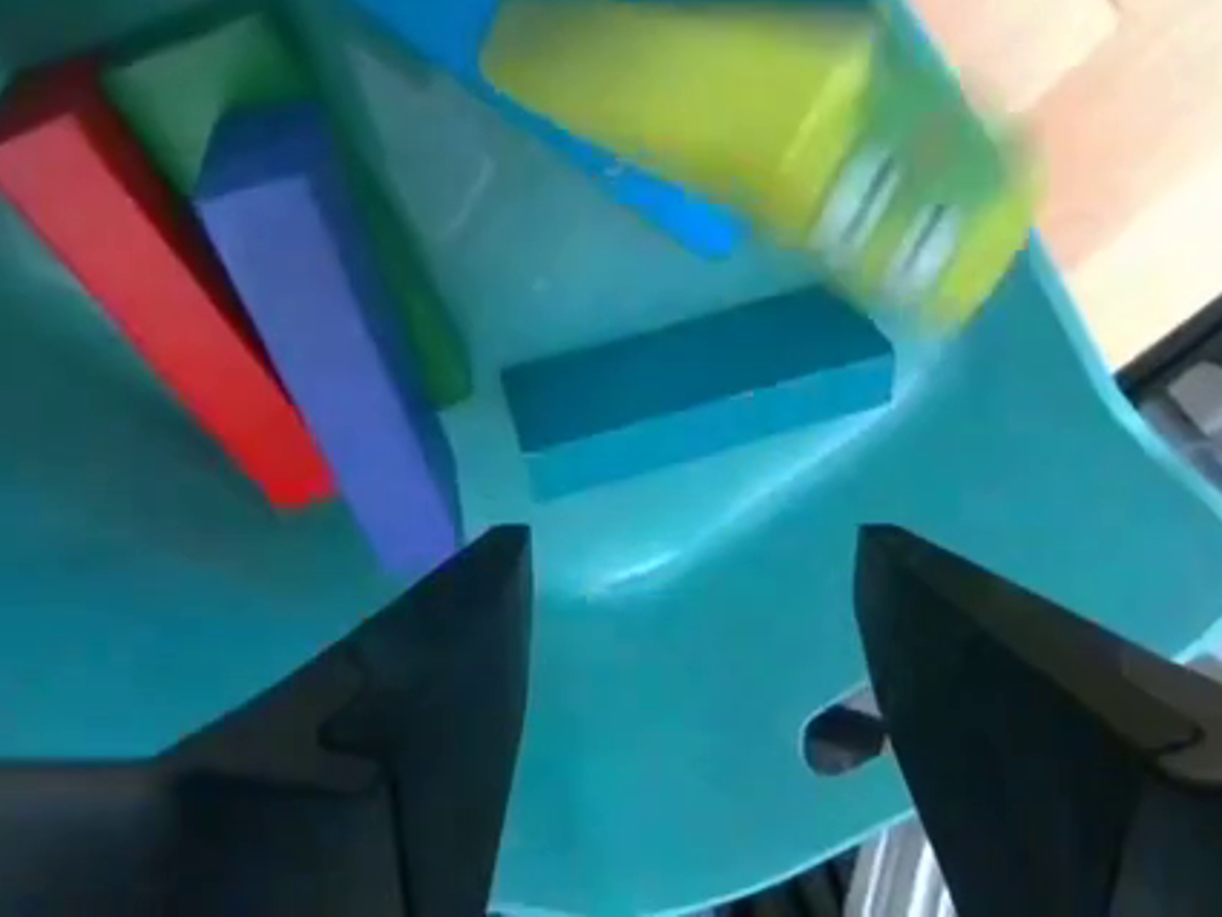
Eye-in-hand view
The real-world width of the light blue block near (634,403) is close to 26 mm.
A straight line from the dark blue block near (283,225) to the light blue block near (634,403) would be 81 mm long.
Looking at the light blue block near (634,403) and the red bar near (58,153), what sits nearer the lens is the red bar.
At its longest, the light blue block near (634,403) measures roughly 74 mm.
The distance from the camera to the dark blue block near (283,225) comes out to 119 mm.
